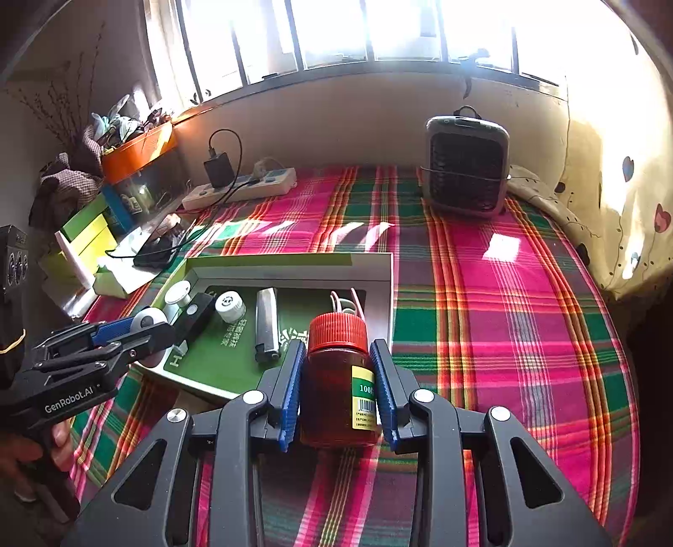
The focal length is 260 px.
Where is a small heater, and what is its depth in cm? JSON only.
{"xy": [466, 173], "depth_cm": 27.3}
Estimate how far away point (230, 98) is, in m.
0.446
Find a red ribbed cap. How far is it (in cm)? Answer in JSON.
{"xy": [330, 329], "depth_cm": 11.1}
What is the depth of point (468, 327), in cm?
20.1
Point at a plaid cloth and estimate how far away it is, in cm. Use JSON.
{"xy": [501, 314], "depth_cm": 20.2}
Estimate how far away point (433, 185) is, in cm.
30.9
